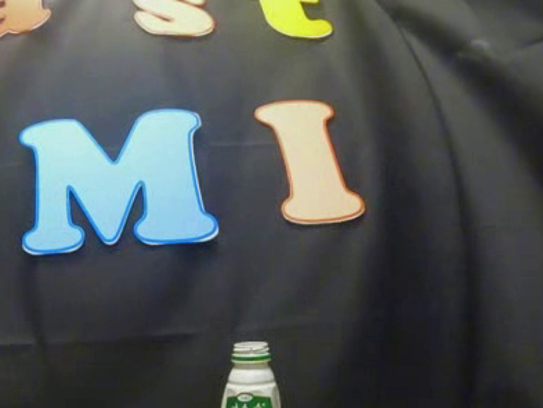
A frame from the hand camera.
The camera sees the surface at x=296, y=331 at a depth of 70.1 centimeters.
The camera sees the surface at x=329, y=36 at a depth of 94.4 centimeters.
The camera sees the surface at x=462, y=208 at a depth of 81.4 centimeters.
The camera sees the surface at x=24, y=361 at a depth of 57.4 centimeters.
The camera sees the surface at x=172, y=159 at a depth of 73.5 centimeters.
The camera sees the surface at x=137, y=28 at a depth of 82.6 centimeters.
